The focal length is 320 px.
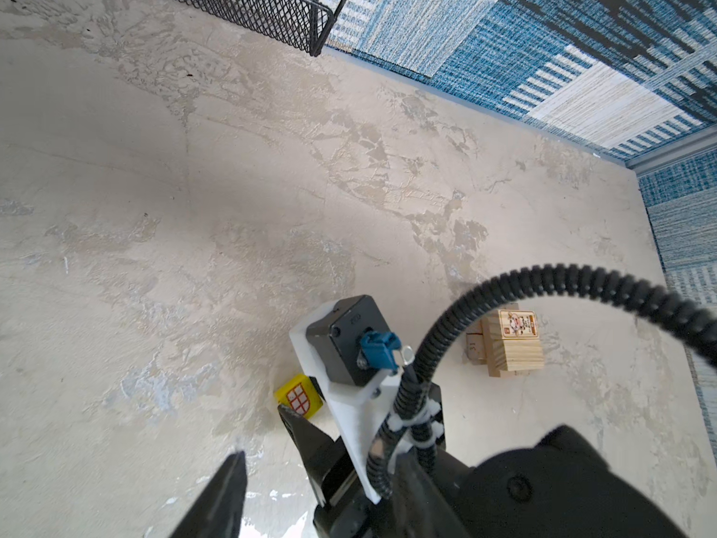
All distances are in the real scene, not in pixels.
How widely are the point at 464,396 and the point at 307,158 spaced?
0.30 m

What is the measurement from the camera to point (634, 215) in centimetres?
67.9

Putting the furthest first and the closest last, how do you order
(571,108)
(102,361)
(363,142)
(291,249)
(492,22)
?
(571,108) > (492,22) > (363,142) > (291,249) > (102,361)

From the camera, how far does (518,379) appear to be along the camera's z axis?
422mm

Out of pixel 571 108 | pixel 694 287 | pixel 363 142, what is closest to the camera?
pixel 363 142

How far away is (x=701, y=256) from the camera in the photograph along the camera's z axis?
2.252 feet

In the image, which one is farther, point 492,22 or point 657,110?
point 657,110

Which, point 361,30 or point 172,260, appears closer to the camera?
point 172,260

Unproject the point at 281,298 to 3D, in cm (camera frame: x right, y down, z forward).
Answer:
(-7.3, 2.4, 28.8)

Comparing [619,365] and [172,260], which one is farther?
[619,365]

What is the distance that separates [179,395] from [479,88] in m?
0.55

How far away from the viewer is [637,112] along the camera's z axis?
2.006 ft

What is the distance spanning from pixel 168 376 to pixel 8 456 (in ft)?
0.31

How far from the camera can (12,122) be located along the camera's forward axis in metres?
0.21

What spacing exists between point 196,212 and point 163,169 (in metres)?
0.04

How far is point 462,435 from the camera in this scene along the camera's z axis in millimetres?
361

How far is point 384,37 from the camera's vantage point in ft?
1.34

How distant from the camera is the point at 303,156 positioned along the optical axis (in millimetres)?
330

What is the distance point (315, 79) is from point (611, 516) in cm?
39.4

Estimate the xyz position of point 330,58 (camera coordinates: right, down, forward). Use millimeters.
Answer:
(-36, -240, 378)

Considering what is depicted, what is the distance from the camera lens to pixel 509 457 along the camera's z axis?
10.8cm

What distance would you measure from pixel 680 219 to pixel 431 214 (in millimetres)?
620

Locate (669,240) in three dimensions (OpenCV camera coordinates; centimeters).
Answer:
(61.7, -5.6, 72.2)
